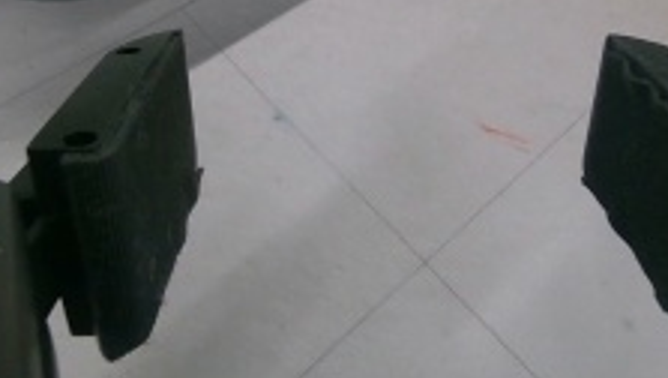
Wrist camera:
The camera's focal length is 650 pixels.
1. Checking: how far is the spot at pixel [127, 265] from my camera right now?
Close to 8.2 cm.
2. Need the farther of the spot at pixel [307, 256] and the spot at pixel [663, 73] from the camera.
Looks like the spot at pixel [307, 256].
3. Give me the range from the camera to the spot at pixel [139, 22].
Estimated at 16.8 cm.
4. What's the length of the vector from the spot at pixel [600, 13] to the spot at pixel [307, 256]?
Straight line: 11.8 cm.
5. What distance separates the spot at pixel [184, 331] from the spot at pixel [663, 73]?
Close to 10.0 cm.
